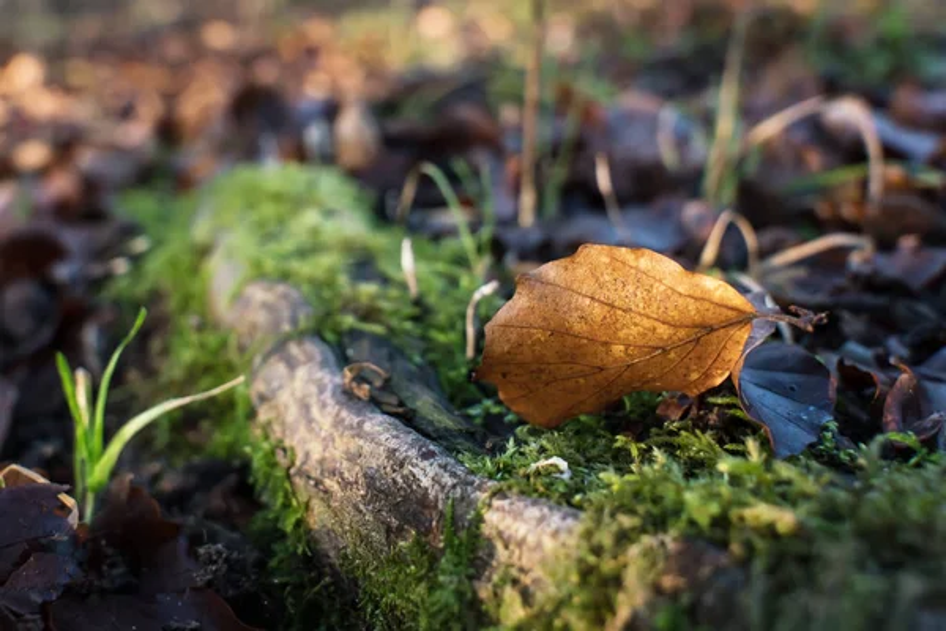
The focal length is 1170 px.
I'm trying to figure out how much farther back the small twig at (726, 111) is than the mossy log at (371, 451). Any idea?
Answer: 18.9 centimeters
I'm trying to figure out how much farther back the spot at (317, 451) is than the spot at (795, 431). Any idea?
Answer: 4.3 centimeters
The spot at (382, 513) is how far from the camera?
Answer: 29.5 centimeters
How far does the camera sit from the green grass blade at (141, 425)?
Answer: 32.4 centimeters
Estimate the distance between the camera and the dry brown leaf at (612, 333).
Answer: 28.5 centimeters
